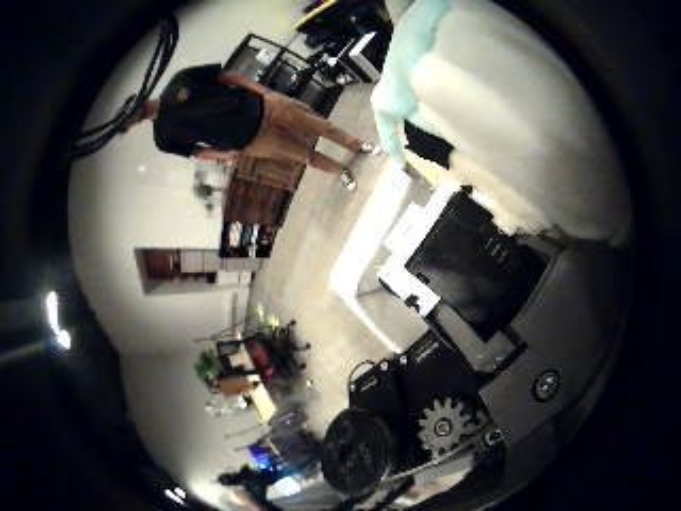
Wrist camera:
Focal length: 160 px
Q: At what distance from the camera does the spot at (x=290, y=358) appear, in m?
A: Around 2.11 meters.
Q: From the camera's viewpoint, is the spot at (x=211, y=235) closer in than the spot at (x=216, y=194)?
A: No.
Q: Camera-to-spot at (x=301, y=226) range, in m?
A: Around 1.91 meters.
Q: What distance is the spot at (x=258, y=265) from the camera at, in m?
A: Around 2.70 meters.
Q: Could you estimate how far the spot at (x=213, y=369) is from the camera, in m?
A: Around 1.56 meters.
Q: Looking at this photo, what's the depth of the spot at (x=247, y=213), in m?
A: Around 1.82 meters.
